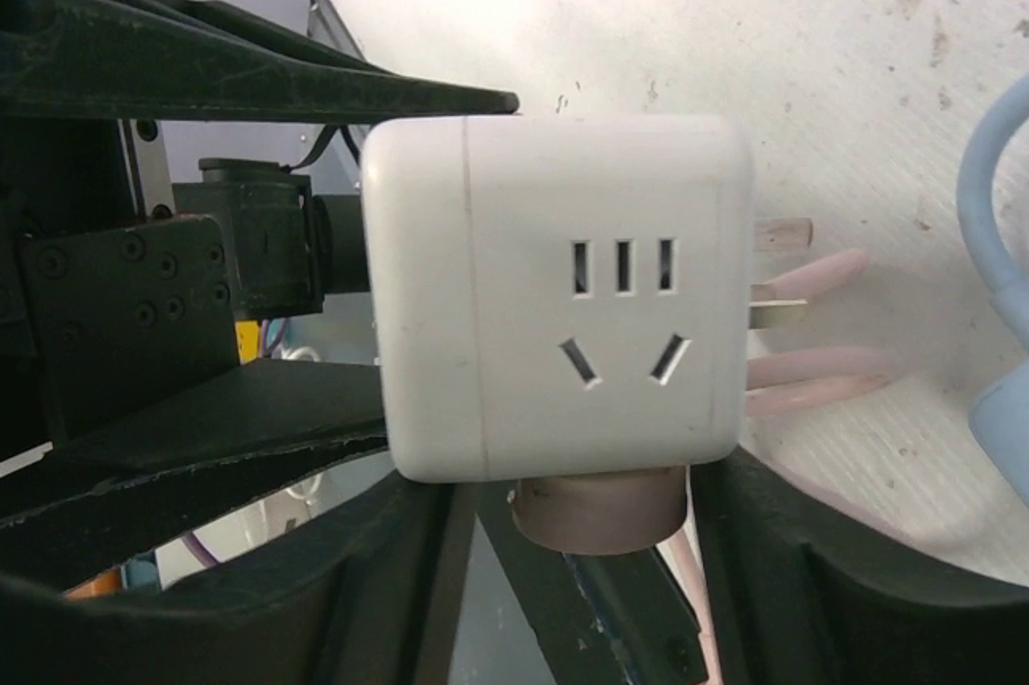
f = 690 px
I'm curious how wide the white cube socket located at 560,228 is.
Roughly 55 mm.
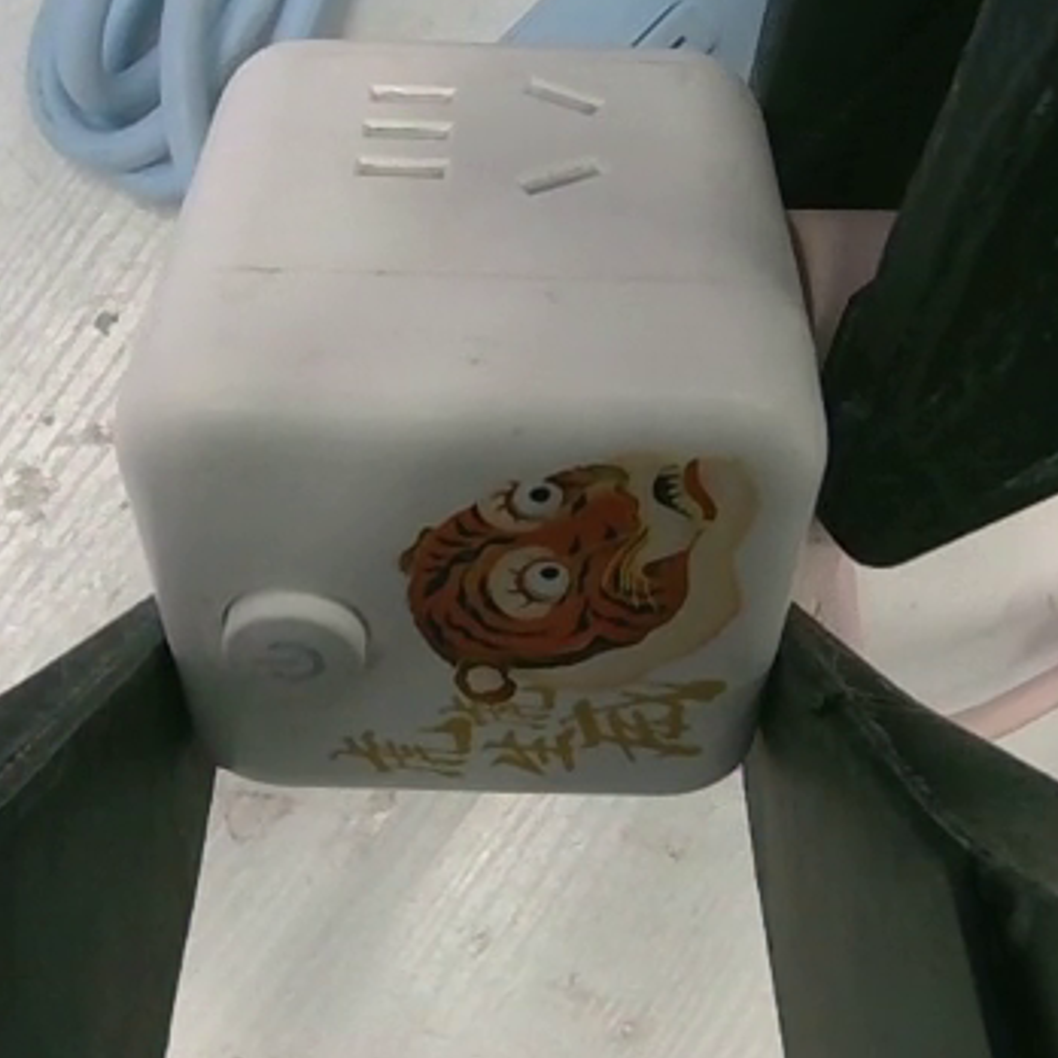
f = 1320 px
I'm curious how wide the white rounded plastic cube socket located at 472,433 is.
Roughly 53 mm.
